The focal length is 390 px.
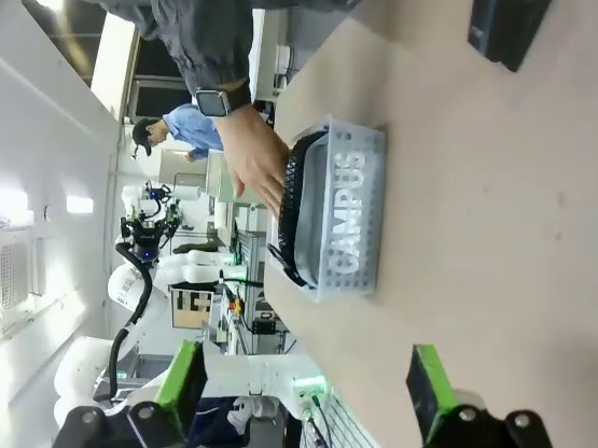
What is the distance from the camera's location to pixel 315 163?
46.3 centimetres

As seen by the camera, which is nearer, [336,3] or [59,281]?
[336,3]

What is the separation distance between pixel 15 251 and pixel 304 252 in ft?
9.564

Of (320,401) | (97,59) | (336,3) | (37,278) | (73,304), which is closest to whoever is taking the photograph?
(336,3)

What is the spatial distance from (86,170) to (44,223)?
1205mm

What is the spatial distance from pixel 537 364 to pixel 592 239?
8.9cm

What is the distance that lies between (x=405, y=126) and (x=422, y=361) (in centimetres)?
33.3

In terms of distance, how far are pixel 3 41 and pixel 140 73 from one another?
3.399m

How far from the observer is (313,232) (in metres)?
0.471

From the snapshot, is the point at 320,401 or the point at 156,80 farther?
the point at 156,80

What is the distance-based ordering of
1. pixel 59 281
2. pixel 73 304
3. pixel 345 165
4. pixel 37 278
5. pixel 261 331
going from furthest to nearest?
pixel 73 304 → pixel 59 281 → pixel 37 278 → pixel 261 331 → pixel 345 165

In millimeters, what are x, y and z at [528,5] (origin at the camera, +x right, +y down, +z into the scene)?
(155, -146, 201)

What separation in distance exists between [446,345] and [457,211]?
0.115m

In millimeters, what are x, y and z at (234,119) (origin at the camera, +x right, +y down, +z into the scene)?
(-83, -137, 492)

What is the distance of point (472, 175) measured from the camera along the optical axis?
11.64 inches

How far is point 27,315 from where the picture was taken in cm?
258.2

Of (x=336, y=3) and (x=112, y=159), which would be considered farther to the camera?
(x=112, y=159)

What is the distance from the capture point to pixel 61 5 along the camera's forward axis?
3.851 metres

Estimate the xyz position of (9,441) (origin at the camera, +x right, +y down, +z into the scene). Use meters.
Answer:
(-2.144, 1.616, 1.995)

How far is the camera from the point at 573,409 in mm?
174

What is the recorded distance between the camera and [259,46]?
1663 millimetres

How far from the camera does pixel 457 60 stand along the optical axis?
31.4 centimetres

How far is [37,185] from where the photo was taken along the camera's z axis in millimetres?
2762
